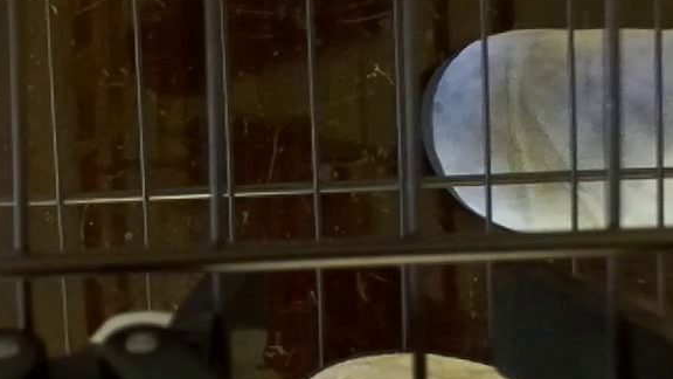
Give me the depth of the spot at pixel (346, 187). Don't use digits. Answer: Seventeen inches.
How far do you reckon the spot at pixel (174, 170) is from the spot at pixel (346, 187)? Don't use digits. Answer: Three inches.
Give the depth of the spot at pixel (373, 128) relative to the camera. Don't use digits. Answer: Seventeen inches.
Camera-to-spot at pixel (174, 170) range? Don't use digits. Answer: Seventeen inches.
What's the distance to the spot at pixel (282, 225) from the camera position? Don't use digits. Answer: Seventeen inches.
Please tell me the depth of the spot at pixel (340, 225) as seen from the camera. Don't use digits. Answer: Eighteen inches.
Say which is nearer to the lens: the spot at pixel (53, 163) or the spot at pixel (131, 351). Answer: The spot at pixel (131, 351).
